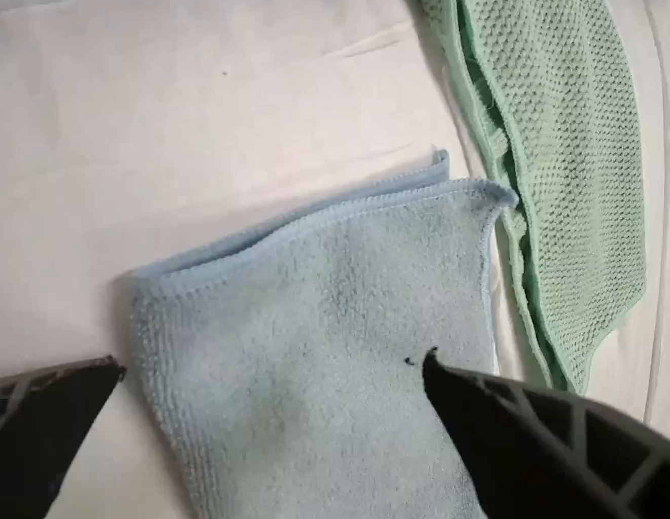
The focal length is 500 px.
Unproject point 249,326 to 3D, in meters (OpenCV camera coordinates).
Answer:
(-0.024, 0.020, 0.145)

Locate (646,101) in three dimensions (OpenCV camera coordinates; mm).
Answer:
(205, -101, 313)

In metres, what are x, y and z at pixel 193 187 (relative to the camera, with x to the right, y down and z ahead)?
(-0.038, -0.020, 0.131)

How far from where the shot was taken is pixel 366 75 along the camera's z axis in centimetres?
16.6

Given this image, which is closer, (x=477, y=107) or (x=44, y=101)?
(x=44, y=101)

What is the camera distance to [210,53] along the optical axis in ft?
0.459

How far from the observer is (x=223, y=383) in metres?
0.142

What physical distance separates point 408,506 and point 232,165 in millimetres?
149

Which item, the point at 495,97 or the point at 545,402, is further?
the point at 495,97

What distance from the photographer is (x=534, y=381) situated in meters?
0.266

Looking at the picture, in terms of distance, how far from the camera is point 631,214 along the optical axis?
11.84 inches

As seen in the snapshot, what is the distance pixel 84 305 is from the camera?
11.6cm

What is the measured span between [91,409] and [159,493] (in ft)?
0.169

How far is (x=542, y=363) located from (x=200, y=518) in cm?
18.2

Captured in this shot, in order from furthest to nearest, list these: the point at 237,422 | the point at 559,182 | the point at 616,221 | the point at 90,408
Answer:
the point at 616,221, the point at 559,182, the point at 237,422, the point at 90,408

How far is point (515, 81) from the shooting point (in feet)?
0.666

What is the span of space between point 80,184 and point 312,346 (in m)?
0.087

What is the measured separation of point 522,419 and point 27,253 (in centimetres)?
11.1

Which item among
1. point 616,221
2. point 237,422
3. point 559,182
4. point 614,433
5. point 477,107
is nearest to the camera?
point 614,433

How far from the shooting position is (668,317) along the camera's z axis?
1.465 feet

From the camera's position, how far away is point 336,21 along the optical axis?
0.542ft

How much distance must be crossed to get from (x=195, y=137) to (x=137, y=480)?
0.321ft
